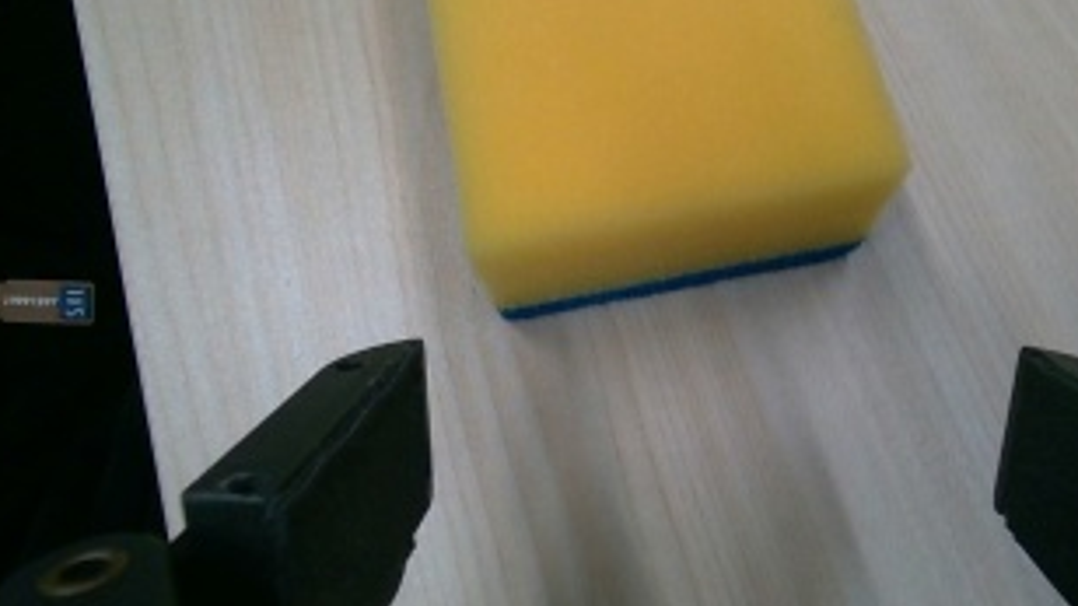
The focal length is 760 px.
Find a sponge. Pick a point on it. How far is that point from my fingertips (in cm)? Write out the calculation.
Where the fingertips would meet: at (699, 369), depth ≈ 11.2 cm
Sponge: at (680, 141), depth ≈ 11.8 cm
Forward = object depth - fingertip depth = 11.8 - 11.2 = 0.6 cm
Right of the fingertips ≈ -0.2 cm
Down from the fingertips ≈ -3.5 cm
Total distance = √(forward² + right² + down²) = √(0.6² + (-0.2)² + (-3.5)²) = 3.6 cm
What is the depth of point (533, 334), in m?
0.144
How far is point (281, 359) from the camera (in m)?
0.142
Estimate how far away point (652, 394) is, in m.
0.142
